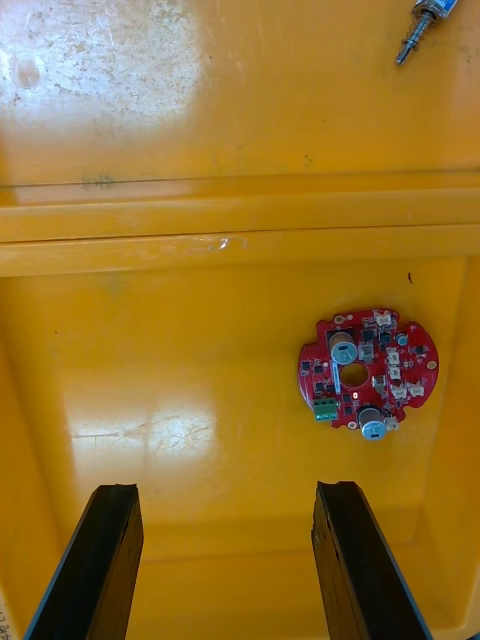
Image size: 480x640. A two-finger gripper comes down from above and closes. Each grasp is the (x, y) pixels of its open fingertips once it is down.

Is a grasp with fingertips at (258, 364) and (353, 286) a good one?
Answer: No

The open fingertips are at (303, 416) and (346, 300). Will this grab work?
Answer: Yes

